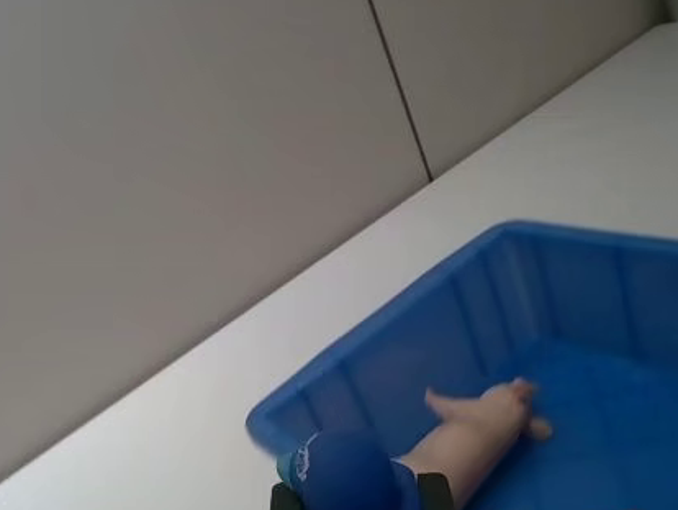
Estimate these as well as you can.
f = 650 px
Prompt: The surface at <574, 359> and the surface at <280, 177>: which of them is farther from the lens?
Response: the surface at <280, 177>

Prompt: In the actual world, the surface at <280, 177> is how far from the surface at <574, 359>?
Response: 30.3 cm

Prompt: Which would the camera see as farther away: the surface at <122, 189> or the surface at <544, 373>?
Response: the surface at <122, 189>

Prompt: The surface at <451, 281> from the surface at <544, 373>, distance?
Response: 6.9 cm

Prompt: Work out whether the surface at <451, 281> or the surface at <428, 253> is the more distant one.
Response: the surface at <428, 253>

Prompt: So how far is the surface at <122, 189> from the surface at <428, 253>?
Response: 23.6 cm

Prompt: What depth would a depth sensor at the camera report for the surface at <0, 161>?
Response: 42.3 cm

